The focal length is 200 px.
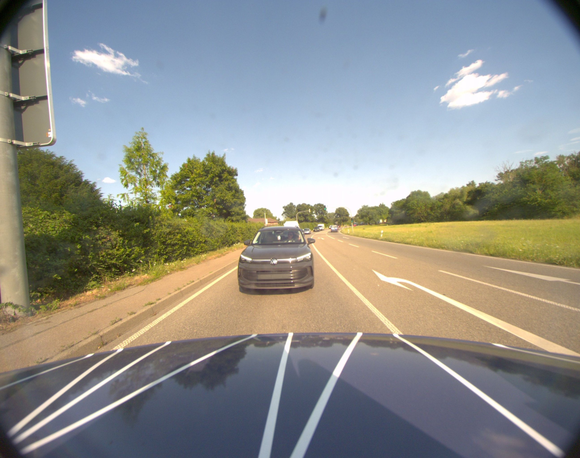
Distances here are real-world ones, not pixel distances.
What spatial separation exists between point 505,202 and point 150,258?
69.7 m

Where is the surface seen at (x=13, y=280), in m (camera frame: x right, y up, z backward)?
(-4.71, -0.84, -3.46)

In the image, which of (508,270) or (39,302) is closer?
(39,302)

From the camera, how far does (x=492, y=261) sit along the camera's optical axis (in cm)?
833

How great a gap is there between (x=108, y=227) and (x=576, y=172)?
90.0 metres

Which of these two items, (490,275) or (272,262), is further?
(490,275)

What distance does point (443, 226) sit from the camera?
95.9 feet

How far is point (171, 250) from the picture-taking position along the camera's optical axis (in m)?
8.51

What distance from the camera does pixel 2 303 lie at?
3957 mm

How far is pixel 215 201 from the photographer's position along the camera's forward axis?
23875 millimetres

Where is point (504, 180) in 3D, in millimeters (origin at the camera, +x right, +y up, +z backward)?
(58398, 13879, -55762)

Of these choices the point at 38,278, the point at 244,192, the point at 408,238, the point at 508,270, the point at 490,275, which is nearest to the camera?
the point at 38,278

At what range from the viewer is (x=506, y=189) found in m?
55.4

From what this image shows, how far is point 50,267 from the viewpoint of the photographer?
4448 mm

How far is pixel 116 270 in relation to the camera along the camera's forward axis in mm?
5938

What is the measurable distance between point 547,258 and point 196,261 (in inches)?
554

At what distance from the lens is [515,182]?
50.5 metres

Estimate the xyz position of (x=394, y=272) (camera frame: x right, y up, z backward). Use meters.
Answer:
(3.67, -1.44, -7.23)

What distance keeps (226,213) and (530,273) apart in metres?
23.4

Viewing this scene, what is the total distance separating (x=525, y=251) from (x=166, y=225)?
585 inches

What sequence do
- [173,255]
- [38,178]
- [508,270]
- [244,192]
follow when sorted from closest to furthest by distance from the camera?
[508,270], [173,255], [38,178], [244,192]

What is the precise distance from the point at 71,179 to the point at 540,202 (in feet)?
227

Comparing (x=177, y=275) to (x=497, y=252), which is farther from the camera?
(x=497, y=252)
